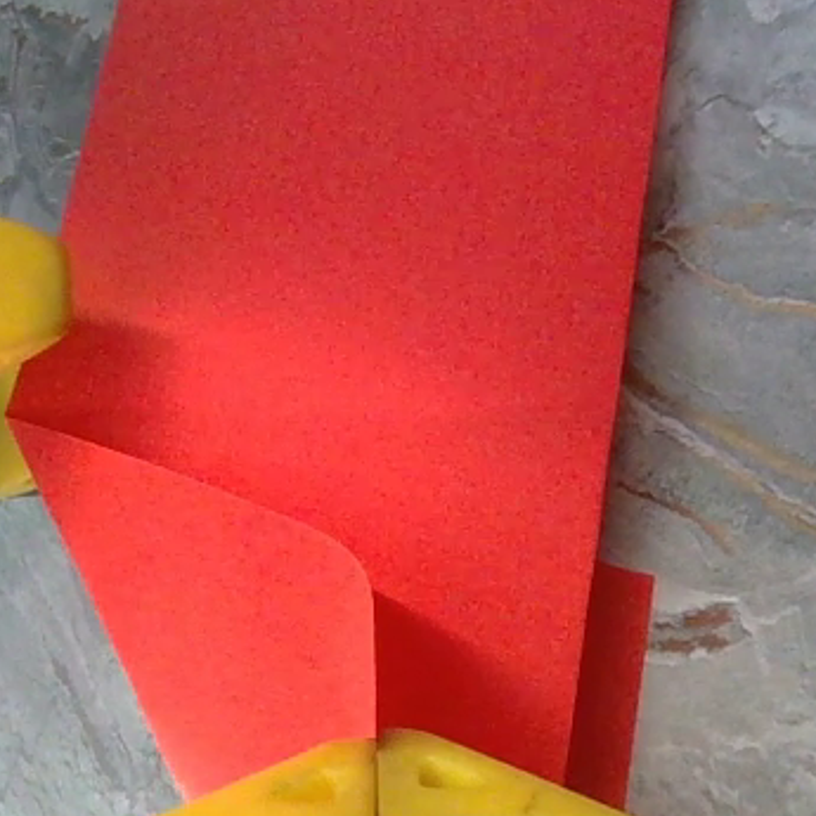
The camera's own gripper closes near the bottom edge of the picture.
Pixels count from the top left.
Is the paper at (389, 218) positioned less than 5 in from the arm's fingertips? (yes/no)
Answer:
yes
